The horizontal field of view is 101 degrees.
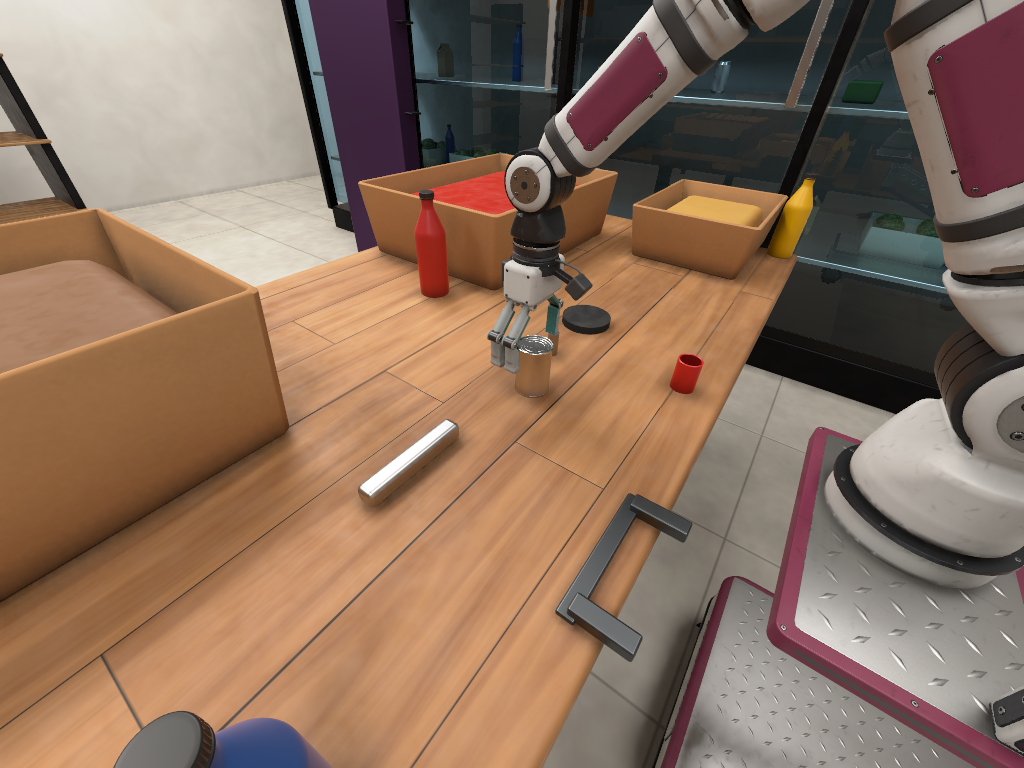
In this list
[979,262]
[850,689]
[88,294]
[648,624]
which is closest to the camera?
[979,262]

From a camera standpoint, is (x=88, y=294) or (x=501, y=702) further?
(x=88, y=294)

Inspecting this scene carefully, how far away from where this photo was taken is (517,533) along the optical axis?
0.49m

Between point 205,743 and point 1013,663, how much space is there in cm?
60.8

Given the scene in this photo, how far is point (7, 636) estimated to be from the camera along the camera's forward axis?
0.39m

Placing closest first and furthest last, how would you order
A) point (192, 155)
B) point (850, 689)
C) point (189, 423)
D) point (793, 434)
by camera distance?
point (850, 689), point (189, 423), point (793, 434), point (192, 155)

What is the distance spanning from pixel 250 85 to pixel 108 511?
5.61 meters

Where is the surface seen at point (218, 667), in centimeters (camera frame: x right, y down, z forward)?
(-26.0, 25.1, 37.3)

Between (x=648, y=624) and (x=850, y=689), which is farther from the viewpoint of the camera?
(x=648, y=624)

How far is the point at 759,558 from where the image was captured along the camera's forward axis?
4.319 feet

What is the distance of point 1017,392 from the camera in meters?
0.33

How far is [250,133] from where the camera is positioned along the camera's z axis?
4551 mm

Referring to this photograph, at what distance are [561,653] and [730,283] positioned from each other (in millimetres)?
990

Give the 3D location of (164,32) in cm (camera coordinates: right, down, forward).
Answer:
(-309.3, -312.9, 373.9)

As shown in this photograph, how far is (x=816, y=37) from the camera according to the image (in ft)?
4.88

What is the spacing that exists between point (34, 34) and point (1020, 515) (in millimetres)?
5667

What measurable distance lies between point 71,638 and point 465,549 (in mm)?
367

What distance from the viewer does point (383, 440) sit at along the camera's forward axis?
0.60 m

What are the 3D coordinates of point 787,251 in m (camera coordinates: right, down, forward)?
(0.789, -0.380, 1.204)

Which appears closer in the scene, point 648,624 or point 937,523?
point 937,523

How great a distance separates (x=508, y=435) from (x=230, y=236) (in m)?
3.89

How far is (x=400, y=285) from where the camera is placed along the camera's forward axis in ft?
3.30

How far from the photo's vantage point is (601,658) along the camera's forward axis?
108.2cm
